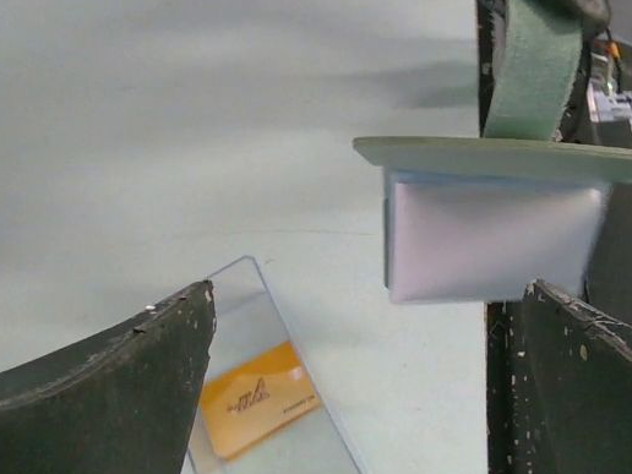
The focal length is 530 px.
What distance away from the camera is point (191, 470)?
40.4 centimetres

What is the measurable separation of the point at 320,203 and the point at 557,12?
362 millimetres

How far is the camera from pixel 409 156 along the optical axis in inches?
6.49

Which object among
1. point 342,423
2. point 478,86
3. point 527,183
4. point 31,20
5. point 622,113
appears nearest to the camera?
point 527,183

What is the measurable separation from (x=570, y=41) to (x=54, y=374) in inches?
5.54

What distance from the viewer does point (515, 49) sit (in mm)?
139

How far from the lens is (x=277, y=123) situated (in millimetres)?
543

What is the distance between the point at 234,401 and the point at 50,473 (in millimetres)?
337

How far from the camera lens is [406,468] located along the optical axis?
372mm

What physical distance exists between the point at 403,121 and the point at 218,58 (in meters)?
0.234

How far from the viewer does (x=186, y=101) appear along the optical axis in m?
0.583

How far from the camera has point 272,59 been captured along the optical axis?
0.587 metres

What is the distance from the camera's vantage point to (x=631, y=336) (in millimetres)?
95

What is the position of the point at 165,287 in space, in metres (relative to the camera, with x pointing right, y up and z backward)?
(-0.130, -0.044, -0.481)

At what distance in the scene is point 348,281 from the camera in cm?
44.7

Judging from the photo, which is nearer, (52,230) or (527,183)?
(527,183)

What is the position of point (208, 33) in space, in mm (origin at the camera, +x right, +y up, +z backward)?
(-124, 239, -627)

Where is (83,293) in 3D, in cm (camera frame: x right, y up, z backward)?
(-20.6, -5.0, -49.7)

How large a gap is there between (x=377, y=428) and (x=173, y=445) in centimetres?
29.3

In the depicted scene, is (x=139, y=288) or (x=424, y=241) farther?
(x=139, y=288)

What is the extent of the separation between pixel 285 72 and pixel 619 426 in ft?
1.763

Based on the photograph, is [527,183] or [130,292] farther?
[130,292]

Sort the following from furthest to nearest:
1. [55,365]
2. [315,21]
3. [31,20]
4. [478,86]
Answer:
[31,20]
[315,21]
[478,86]
[55,365]
